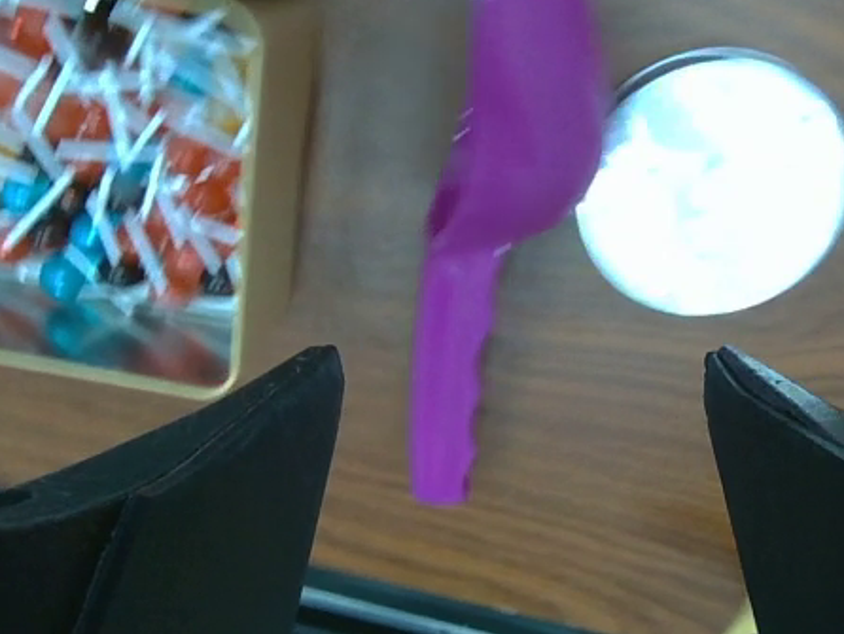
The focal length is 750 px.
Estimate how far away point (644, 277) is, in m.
0.247
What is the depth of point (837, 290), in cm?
26.0
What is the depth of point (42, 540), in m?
0.059
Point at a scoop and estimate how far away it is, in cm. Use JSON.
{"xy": [530, 137], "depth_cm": 18.2}
